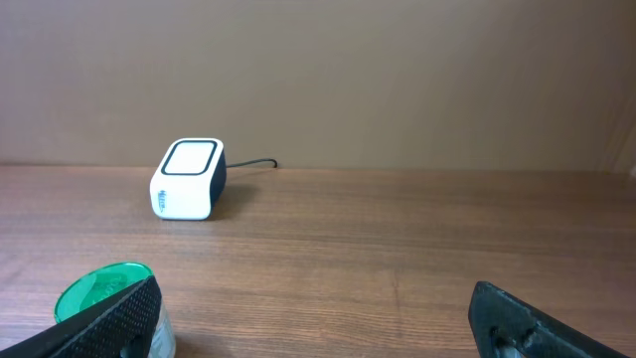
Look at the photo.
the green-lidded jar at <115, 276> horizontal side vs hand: Left
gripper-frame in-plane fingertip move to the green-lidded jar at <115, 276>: 16 centimeters to the left / 10 centimeters down
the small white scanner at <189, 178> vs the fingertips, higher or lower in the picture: Higher
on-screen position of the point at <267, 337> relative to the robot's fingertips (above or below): Below
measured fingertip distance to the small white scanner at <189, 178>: 41 centimeters
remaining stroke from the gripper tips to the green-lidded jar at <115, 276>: 12 centimeters
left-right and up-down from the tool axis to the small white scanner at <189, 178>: 18 centimeters to the left / 12 centimeters down
